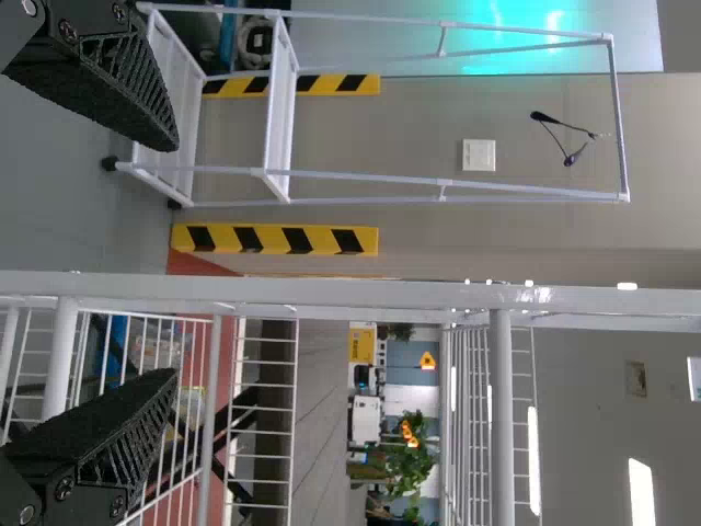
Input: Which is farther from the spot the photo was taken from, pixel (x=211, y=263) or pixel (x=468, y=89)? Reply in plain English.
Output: Depth comparison of pixel (x=211, y=263) and pixel (x=468, y=89): the farther is pixel (x=211, y=263).
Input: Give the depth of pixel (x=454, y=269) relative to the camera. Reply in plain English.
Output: In this image, the depth of pixel (x=454, y=269) is roughly 1.94 m.
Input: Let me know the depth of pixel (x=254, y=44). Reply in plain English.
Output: Along the camera's viewing axis, pixel (x=254, y=44) is 1.76 m out.
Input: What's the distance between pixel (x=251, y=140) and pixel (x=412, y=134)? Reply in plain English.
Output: The actual distance between pixel (x=251, y=140) and pixel (x=412, y=134) is close to 0.63 m.
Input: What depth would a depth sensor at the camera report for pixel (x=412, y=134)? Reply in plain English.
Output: Relative to the camera, pixel (x=412, y=134) sits at a depth of 1.63 m.
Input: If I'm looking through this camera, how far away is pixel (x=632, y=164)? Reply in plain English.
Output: The estimated depth of pixel (x=632, y=164) from the camera is 1.51 m.
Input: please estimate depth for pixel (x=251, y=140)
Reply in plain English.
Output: The camera is separated from pixel (x=251, y=140) by 1.71 m.
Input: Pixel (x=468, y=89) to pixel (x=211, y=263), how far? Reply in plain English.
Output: As the crow flies, pixel (x=468, y=89) to pixel (x=211, y=263) is 1.30 m.
